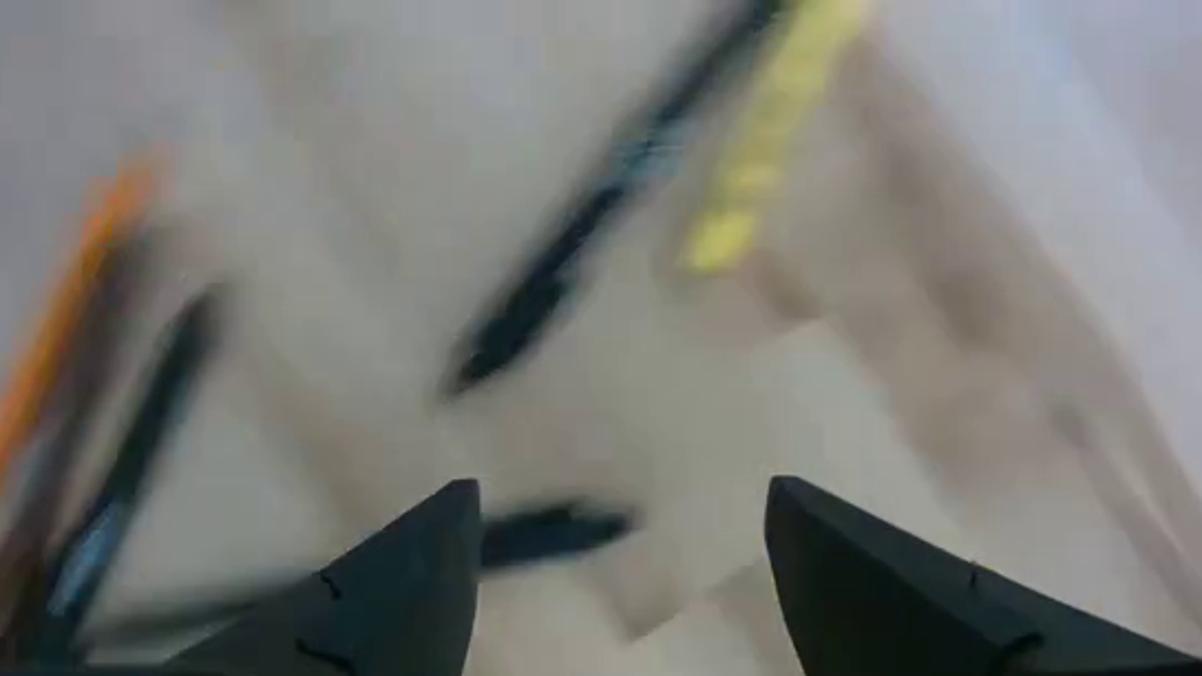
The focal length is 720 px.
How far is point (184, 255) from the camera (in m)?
0.18
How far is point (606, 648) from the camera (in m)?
0.19
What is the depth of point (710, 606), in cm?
18.6
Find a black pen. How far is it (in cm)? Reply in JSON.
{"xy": [644, 153], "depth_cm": 17.8}
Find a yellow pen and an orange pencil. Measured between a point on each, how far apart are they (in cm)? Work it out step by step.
Yellow pen: pixel (736, 175), depth ~ 17.9 cm
Orange pencil: pixel (9, 423), depth ~ 18.0 cm
Difference across the image ~ 19.3 cm
Depth difference = 18.0 - 17.9 = 0.1 cm
Straight-line distance = sqrt(difference across the image**2 + depth difference**2) = sqrt(19.3**2 + 0.1**2) = 19.3 cm
